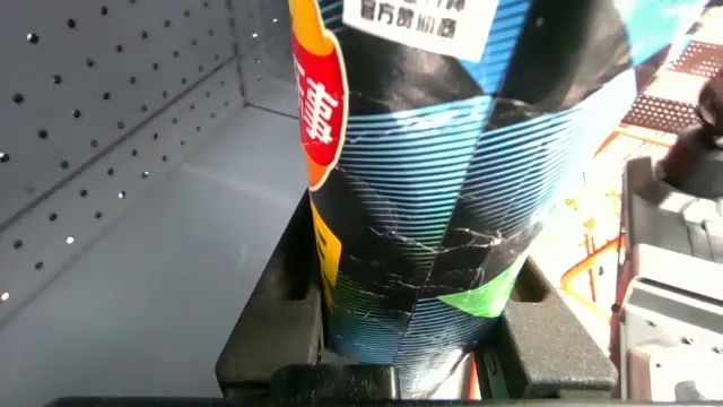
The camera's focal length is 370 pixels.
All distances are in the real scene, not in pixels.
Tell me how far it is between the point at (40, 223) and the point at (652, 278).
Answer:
22.1 in
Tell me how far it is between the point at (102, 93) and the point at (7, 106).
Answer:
2.3 in
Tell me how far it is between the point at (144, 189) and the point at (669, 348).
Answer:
20.6 in
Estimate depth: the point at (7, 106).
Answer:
7.9 in
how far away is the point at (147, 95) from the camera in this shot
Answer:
11.3 in
